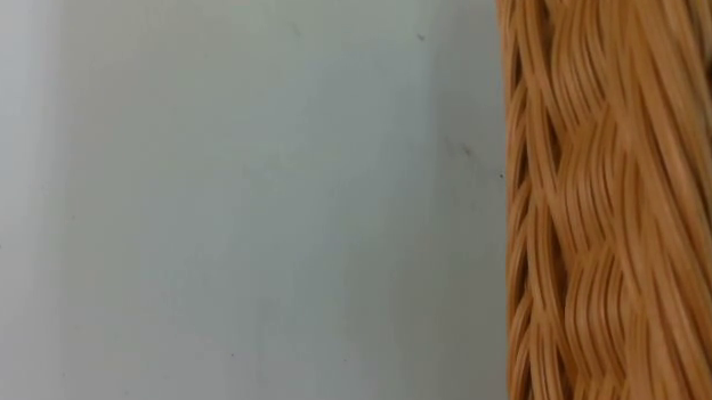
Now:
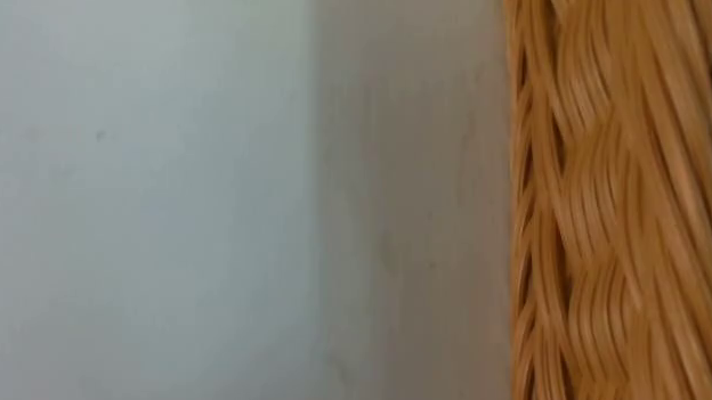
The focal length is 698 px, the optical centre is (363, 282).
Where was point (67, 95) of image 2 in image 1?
out of view
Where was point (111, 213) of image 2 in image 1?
out of view
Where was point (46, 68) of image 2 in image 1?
out of view
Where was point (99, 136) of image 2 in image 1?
out of view
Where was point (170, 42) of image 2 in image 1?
out of view
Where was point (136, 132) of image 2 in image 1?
out of view
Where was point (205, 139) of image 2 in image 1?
out of view
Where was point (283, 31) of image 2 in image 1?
out of view
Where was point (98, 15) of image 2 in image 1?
out of view
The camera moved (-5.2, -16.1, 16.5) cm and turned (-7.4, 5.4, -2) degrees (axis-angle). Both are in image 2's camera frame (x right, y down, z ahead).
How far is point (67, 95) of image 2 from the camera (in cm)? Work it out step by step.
Match in image 1: out of view, so can't triangulate
Depth: about 11.2 cm
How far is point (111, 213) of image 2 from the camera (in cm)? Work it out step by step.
Match in image 1: out of view, so can't triangulate
Depth: about 11.3 cm
